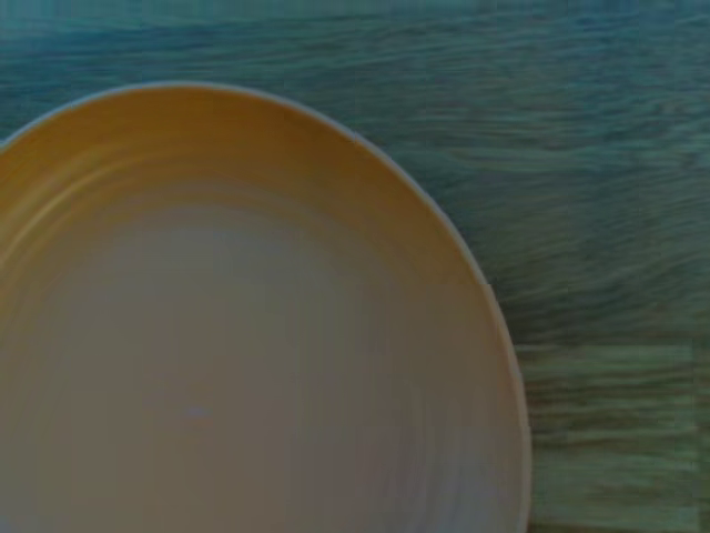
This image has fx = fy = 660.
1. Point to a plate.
(244, 332)
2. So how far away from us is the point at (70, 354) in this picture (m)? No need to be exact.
0.22
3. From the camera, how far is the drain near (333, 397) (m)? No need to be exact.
not found
